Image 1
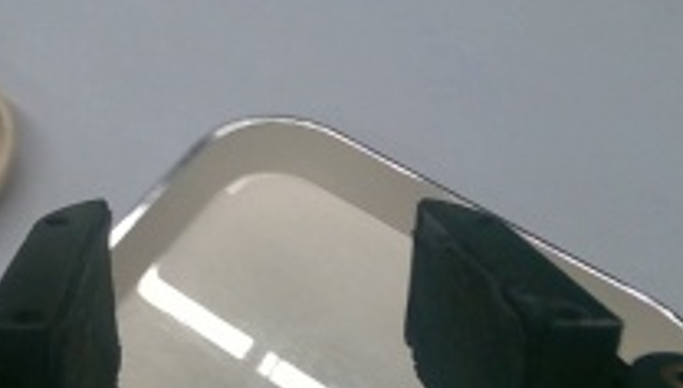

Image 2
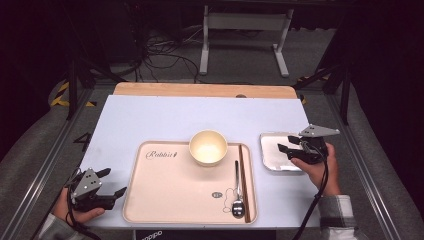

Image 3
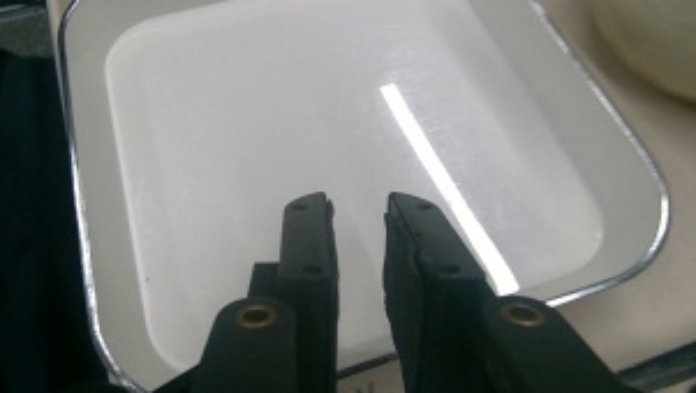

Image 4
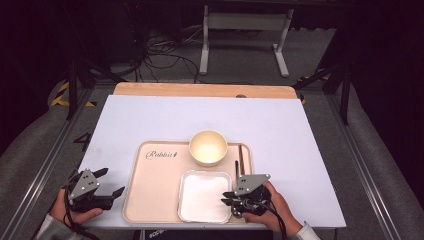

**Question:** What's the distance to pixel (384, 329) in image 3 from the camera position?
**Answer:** about 13.4 centimetres

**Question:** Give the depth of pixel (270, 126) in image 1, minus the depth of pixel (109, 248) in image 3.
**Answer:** 9.8 centimetres

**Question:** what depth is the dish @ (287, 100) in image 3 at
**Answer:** about 17.0 centimetres

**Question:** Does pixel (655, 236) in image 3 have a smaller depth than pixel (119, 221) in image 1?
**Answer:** yes

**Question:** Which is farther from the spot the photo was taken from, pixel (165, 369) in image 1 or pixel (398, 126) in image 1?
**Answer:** pixel (398, 126) in image 1

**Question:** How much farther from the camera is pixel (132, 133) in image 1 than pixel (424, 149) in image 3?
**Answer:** 5.9 centimetres

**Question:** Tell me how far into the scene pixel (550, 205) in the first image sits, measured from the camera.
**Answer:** about 23.8 centimetres

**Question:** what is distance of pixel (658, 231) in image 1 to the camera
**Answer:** about 24.0 centimetres

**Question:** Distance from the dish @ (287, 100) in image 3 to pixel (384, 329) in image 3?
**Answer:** about 8.2 centimetres

